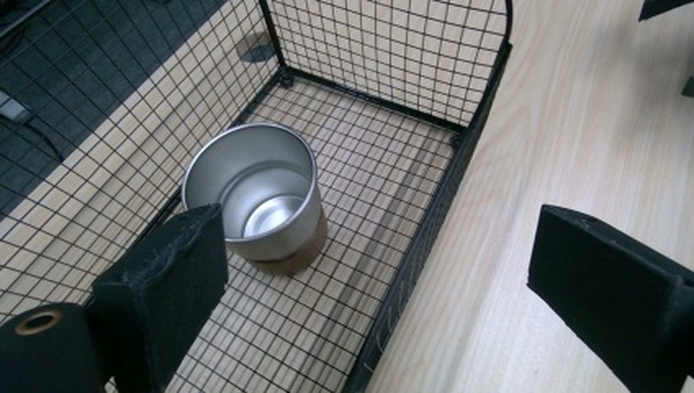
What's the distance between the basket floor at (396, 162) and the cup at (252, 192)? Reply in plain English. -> Looks like 0.123 m.
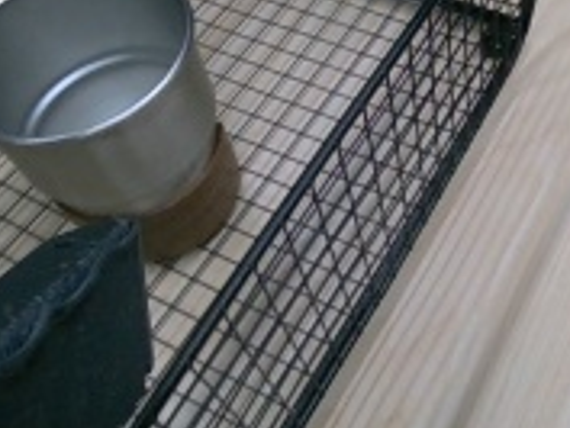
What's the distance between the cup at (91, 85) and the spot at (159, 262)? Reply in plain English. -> Looks like 0.075 m.
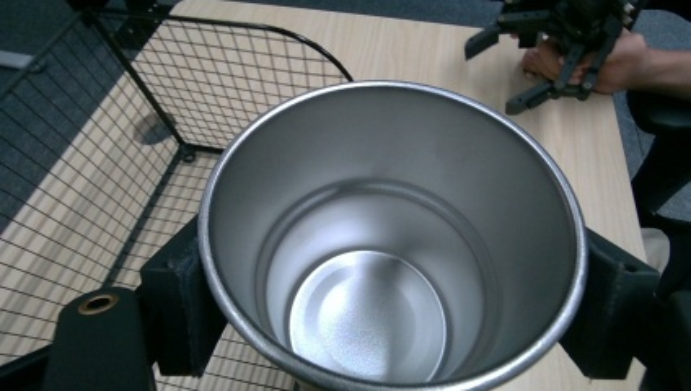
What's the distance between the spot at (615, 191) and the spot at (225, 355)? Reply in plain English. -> Looks like 0.396 m.
